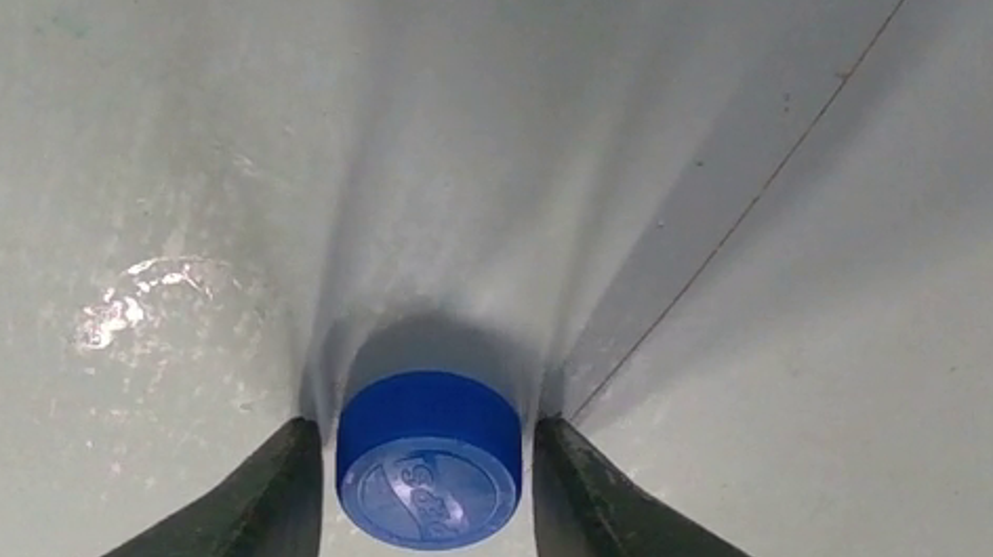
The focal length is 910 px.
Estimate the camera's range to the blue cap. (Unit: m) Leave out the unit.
0.133
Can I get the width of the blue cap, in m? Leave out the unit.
0.028
